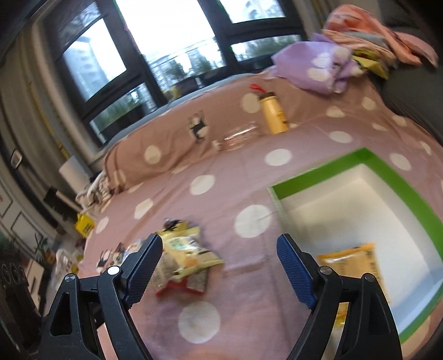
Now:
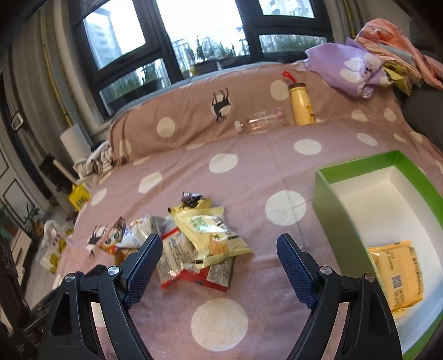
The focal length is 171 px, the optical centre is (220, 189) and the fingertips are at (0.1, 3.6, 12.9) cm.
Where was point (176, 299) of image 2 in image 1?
[166, 304]
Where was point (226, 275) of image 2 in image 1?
[202, 282]
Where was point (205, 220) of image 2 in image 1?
[180, 240]
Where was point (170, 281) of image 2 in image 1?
[161, 290]
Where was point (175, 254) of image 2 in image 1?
[164, 268]
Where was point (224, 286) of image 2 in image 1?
[200, 291]
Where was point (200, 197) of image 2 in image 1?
[177, 221]
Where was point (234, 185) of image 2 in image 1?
[210, 205]
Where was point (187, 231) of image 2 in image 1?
[169, 250]
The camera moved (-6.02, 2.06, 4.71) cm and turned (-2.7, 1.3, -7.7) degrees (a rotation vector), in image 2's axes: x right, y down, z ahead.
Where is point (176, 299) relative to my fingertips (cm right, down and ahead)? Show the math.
In image 1: (166, 304)
Lens distortion: too large to triangulate
Depth by eye ≈ 18.8 cm
Right of the camera ≈ -5.8 cm
Down from the camera ≈ 14.7 cm
Offset = (right, down, depth) - fingertips = (-5.8, 14.7, 18.8) - (0.1, 3.6, 12.9) = (-5.9, 11.1, 5.9) cm
Would the fingertips close on that exact spot? no
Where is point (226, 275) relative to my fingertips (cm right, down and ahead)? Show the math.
In image 1: (202, 282)
Lens distortion: too large to triangulate
Depth by eye ≈ 19.4 cm
Right of the camera ≈ 0.8 cm
Down from the camera ≈ 10.7 cm
Offset = (right, down, depth) - fingertips = (0.8, 10.7, 19.4) - (0.1, 3.6, 12.9) = (0.7, 7.1, 6.5) cm
Would the fingertips close on that exact spot? no
